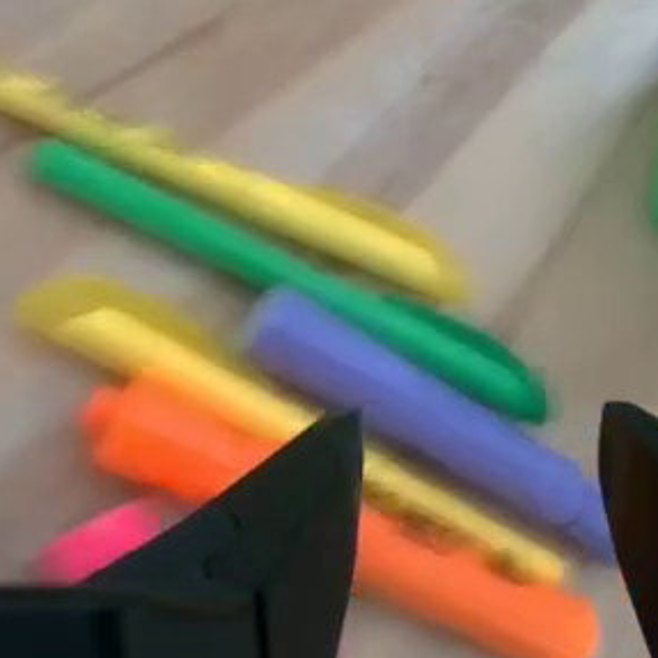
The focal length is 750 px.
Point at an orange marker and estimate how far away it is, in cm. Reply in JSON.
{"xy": [166, 448], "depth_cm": 13.9}
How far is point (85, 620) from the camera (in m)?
0.036
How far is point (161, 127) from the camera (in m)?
0.177
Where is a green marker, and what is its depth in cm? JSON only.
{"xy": [468, 358], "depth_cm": 18.8}
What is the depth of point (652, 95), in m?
0.297
